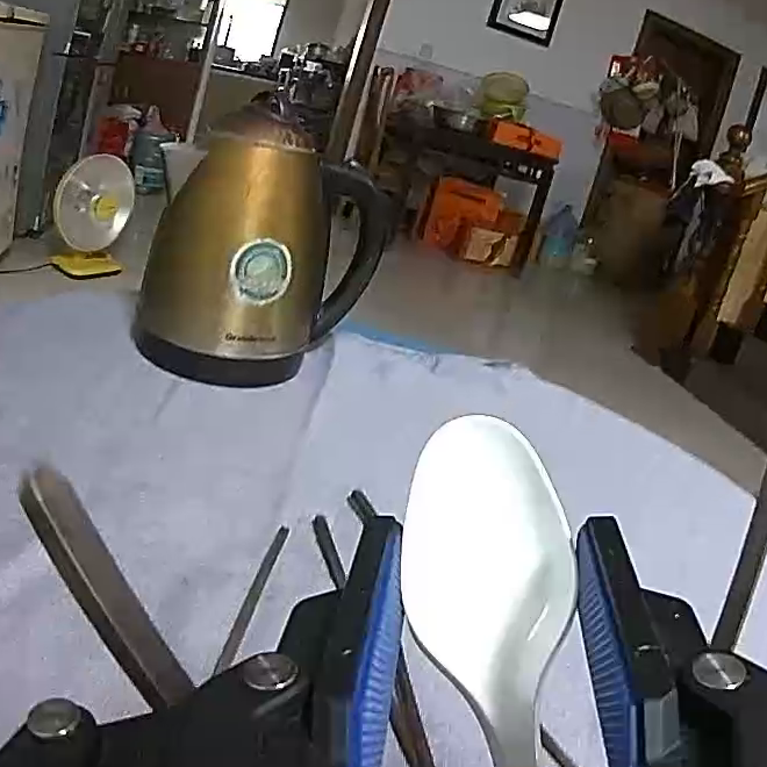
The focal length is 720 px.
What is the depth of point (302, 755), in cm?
6.5
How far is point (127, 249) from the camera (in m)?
2.673
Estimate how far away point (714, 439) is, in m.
2.657
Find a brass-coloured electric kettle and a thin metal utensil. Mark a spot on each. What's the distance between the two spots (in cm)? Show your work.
Brass-coloured electric kettle: at (228, 309), depth ~ 54.2 cm
Thin metal utensil: at (409, 729), depth ~ 29.3 cm
Offset across the image ~ 26.6 cm
Depth offset = 54.2 - 29.3 = 24.9 cm
Total distance = sqrt(offset across the image**2 + depth offset**2) = sqrt(26.6**2 + 24.9**2) = 36.4 cm
